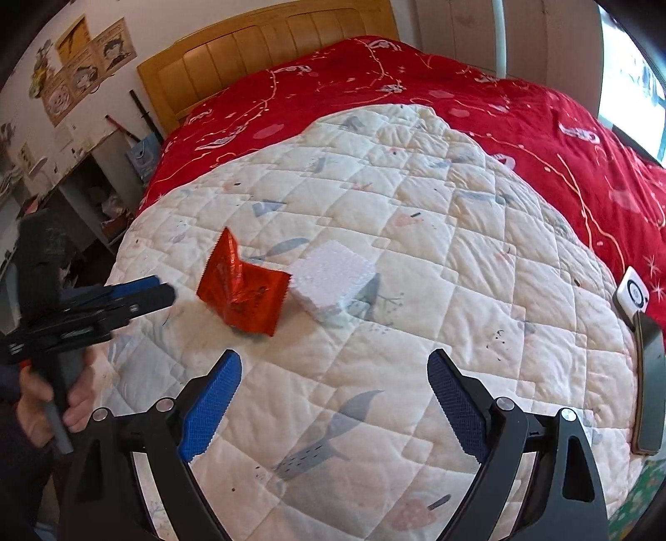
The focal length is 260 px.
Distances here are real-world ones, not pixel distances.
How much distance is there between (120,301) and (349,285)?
17.9 cm

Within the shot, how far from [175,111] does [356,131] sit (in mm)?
1480

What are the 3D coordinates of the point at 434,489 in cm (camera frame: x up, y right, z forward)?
(-12.4, 6.2, 10.8)

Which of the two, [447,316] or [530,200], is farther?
[530,200]

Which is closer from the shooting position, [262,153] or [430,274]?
[430,274]

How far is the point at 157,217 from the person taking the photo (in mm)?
399

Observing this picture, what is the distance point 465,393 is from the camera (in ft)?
0.250

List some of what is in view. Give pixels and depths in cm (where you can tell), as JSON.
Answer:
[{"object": "dark phone", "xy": [649, 387]}, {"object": "red bedspread", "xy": [499, 108], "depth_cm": 52.1}, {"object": "red wrapper", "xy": [243, 286], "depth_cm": 21.1}, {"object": "wooden headboard", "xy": [266, 53]}, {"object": "white quilt", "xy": [416, 258], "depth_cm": 24.1}, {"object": "white foam block", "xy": [333, 279], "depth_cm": 20.8}]

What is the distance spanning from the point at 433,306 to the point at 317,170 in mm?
280

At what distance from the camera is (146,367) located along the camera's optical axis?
21.6 centimetres

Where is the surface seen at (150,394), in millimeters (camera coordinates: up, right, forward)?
(-114, -186, 196)

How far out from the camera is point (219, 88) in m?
1.141

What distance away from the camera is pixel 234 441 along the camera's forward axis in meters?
0.165

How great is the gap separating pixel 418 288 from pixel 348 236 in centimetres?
9.8

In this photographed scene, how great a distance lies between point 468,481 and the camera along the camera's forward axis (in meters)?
0.105

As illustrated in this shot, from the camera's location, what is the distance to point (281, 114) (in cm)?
66.4

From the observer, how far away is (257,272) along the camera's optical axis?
0.695 ft

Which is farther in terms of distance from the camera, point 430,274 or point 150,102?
point 150,102
